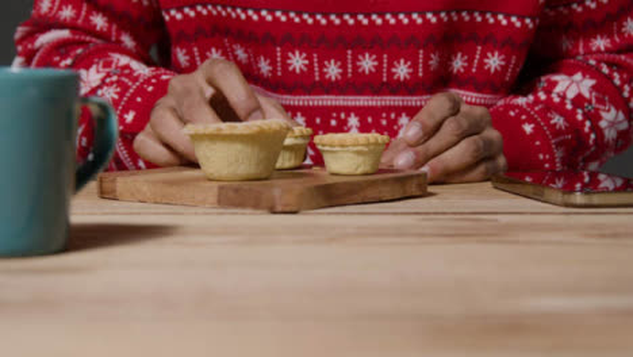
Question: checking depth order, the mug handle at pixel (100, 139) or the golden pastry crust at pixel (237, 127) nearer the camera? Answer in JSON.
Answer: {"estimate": "mug handle"}

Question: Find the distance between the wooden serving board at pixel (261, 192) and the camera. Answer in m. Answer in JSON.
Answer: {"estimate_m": 0.788}

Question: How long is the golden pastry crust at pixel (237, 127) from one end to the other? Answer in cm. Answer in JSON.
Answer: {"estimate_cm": 7.8}

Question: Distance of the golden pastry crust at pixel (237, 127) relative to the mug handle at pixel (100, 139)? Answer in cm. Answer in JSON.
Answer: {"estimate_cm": 19.3}

